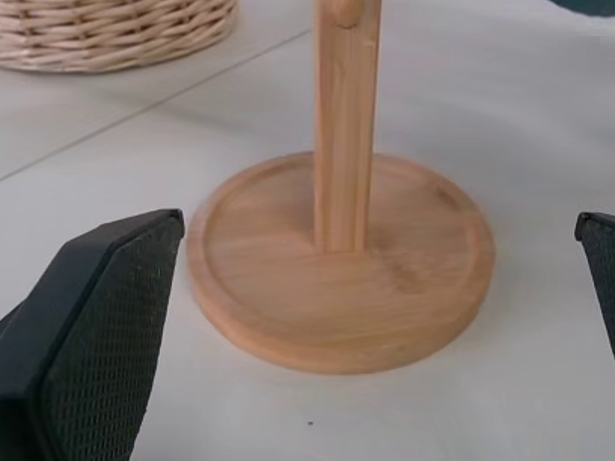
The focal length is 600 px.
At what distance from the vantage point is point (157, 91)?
1.186ft

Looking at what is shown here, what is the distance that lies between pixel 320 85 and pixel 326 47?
0.014 metres

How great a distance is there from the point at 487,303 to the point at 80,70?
287 mm

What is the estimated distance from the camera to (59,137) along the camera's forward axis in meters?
0.324

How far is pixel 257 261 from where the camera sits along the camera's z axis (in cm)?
23.6

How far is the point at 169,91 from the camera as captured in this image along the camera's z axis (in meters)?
0.361

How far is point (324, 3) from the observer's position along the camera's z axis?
0.176 metres

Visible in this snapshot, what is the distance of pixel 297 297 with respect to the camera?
0.729 feet

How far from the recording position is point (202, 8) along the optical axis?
395mm

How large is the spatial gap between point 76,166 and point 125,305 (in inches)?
9.74

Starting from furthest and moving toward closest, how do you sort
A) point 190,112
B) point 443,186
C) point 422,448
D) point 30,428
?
point 190,112
point 443,186
point 422,448
point 30,428

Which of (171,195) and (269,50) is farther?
(269,50)

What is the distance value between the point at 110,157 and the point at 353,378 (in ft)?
0.586

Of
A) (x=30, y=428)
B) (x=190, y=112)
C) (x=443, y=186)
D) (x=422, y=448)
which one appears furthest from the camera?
(x=190, y=112)

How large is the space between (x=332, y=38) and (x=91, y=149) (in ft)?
0.586

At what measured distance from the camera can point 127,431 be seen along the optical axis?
0.079m

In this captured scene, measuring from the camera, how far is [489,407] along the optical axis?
19.3 centimetres

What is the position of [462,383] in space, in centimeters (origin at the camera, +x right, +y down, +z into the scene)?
(5.2, 5.1, 20.2)

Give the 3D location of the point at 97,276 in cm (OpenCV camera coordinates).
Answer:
(-2.5, 0.5, 7.2)

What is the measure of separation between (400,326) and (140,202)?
0.137 meters

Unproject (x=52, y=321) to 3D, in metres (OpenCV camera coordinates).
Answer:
(-0.027, 0.010, 0.066)

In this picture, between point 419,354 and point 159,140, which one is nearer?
point 419,354

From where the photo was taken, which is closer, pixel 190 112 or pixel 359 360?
pixel 359 360
